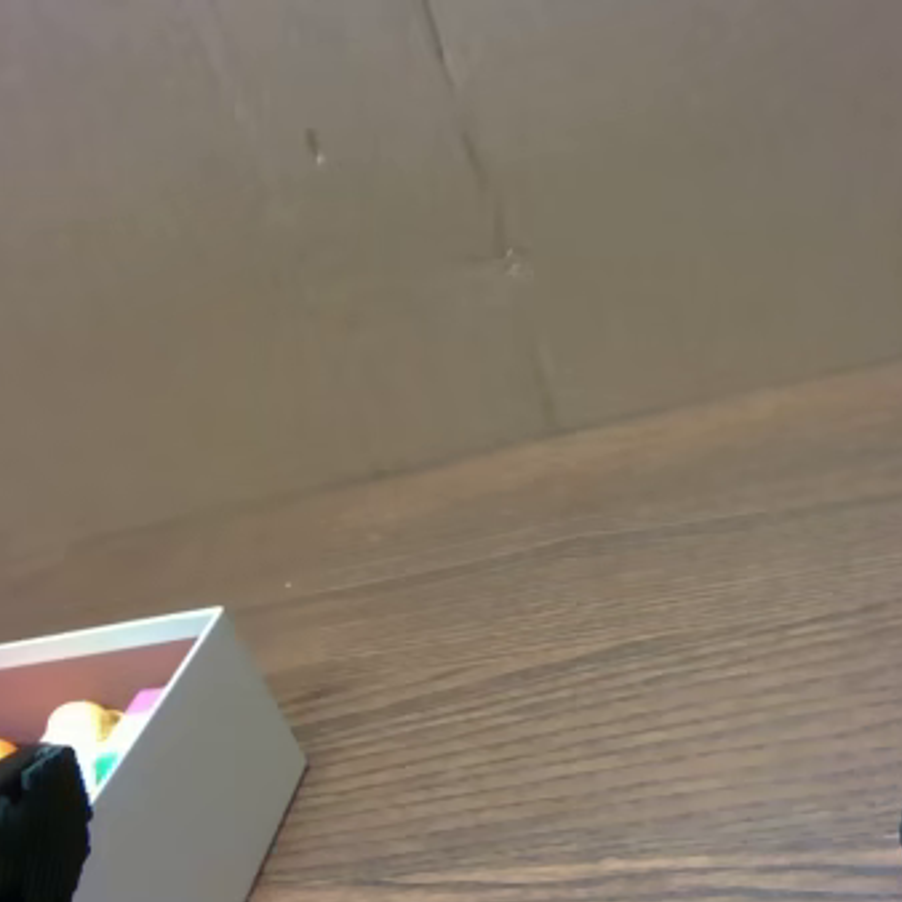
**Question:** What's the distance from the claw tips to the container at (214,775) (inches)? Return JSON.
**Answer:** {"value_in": 10.6}

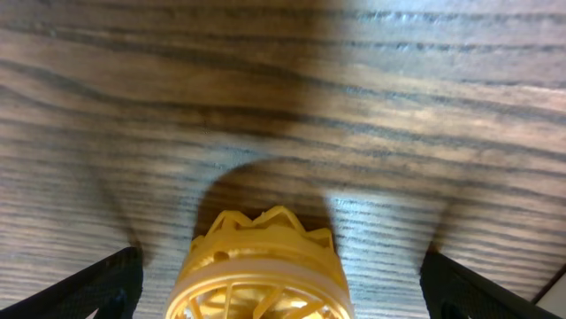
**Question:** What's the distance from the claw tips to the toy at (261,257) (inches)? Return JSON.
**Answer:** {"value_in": 1.1}

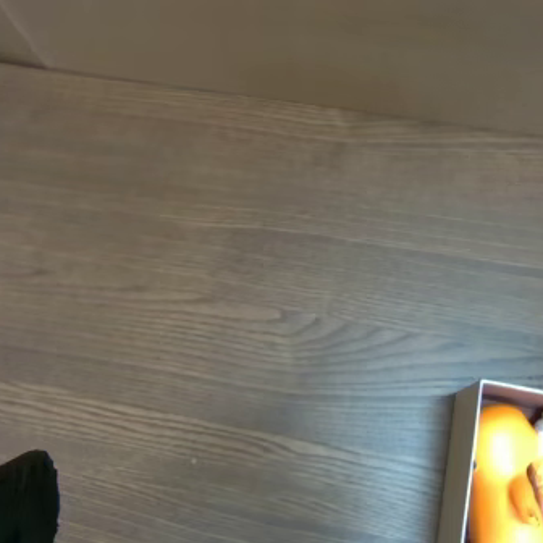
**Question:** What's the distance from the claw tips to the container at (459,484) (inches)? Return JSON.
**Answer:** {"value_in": 14.7}

